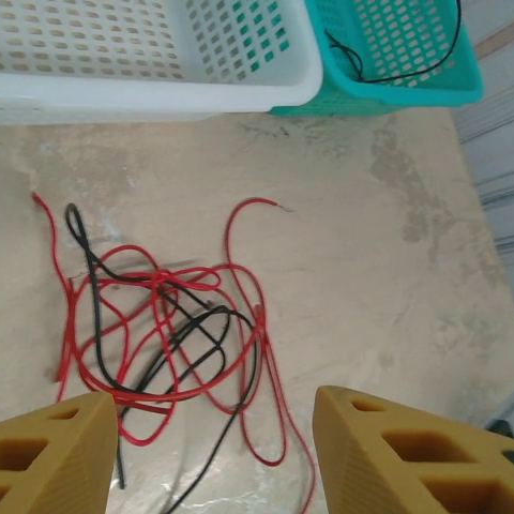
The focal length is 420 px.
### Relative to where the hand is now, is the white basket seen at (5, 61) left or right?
From what I can see, left.

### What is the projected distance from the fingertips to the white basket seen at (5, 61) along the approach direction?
It's 237 millimetres.

